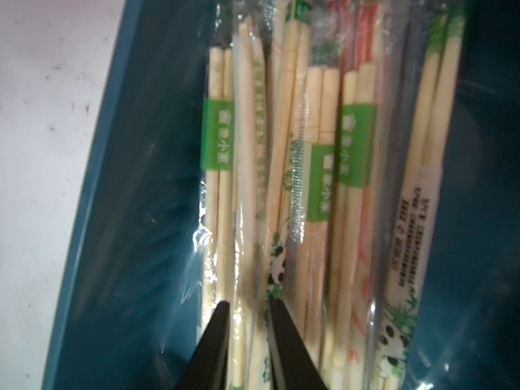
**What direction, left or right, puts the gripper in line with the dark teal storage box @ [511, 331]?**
Looks like right.

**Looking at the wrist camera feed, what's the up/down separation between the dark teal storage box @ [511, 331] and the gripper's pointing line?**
Shift 8 mm down to line up.

